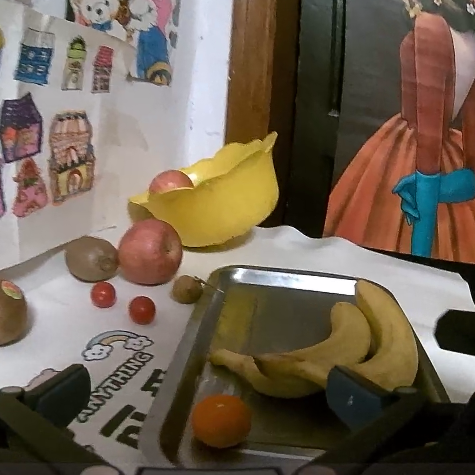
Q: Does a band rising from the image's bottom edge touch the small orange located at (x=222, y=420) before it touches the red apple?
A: yes
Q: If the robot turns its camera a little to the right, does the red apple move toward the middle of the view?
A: no
